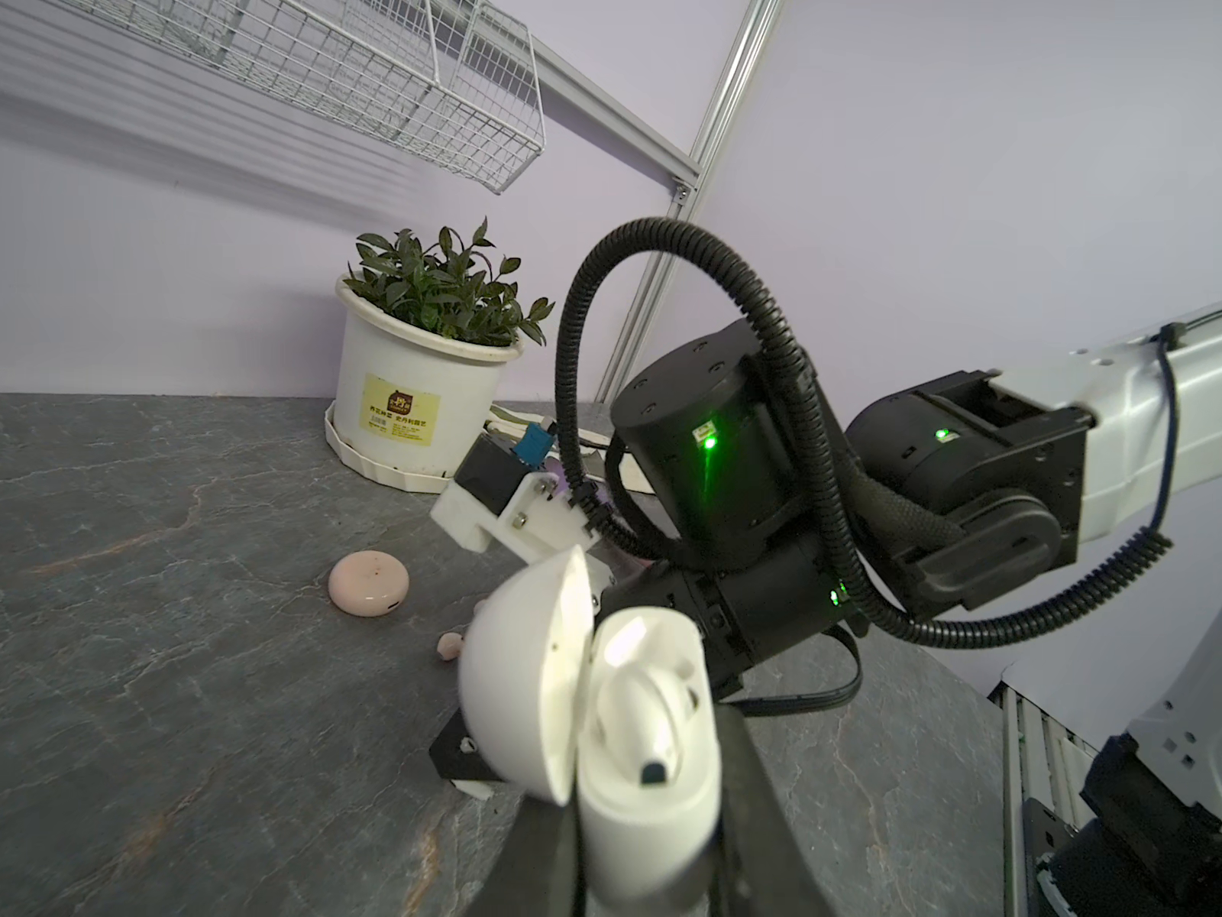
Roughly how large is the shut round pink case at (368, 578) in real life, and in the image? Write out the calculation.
True size ≈ 4.4 cm
Edges: (368, 550), (368, 617)
Size in the image = 617 - 550 = 67 px
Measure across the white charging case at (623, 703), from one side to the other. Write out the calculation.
True size ≈ 3.2 cm
Edges: (522, 786), (700, 641)
Size in the image = √((700 - 522)² + (786 - 641)²) = 230 px
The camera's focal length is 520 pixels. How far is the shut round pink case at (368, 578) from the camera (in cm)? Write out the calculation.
Depth = focal length · true size / size in the image = 520 · 4.4 / 67 = 34.1 cm
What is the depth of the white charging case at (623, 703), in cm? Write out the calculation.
Depth = focal length · true size / size in the image = 520 · 3.2 / 230 = 7.2 cm
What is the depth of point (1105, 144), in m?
0.58
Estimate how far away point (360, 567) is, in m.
0.35
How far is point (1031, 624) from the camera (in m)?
0.19
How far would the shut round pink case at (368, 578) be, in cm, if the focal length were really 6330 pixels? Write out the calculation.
Depth = focal length · true size / size in the image = 6330 · 4.4 / 67 = 415.7 cm
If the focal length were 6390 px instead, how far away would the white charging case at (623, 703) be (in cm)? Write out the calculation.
Depth = focal length · true size / size in the image = 6390 · 3.2 / 230 = 88.9 cm
